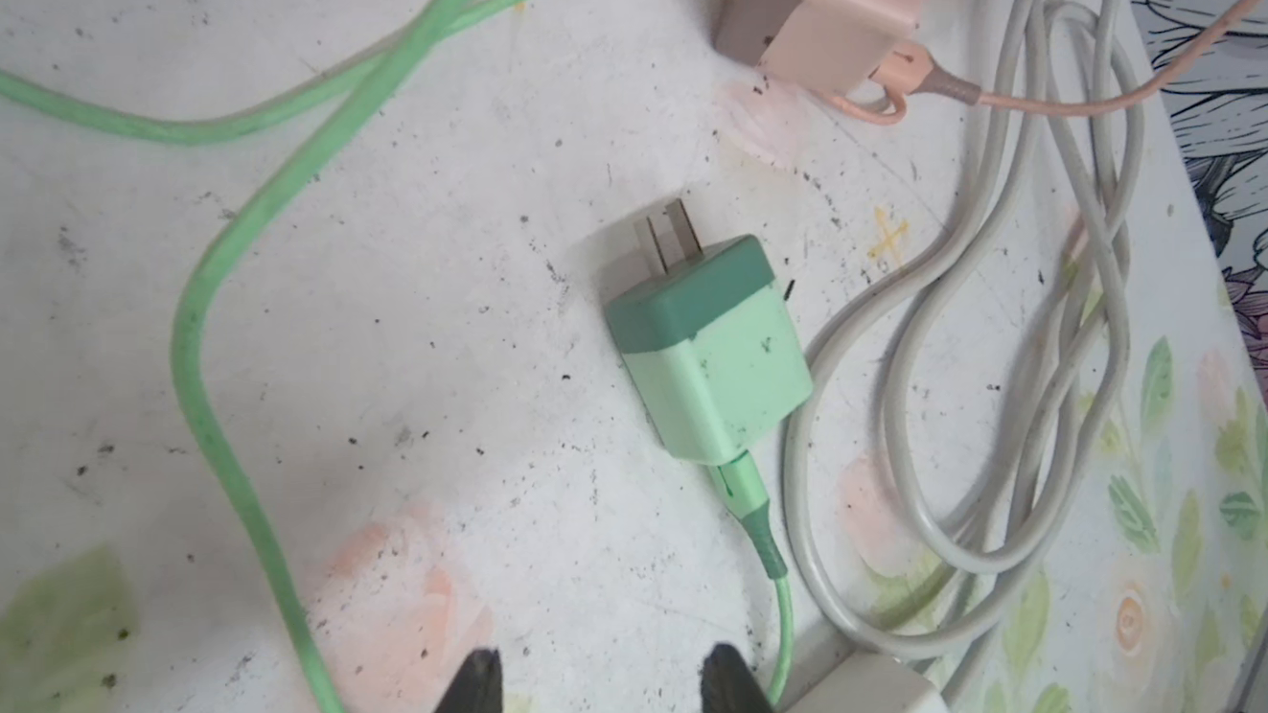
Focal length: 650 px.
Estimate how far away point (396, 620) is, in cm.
14.4
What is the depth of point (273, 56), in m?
0.144
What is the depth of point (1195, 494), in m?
0.328
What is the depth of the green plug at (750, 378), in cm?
17.3
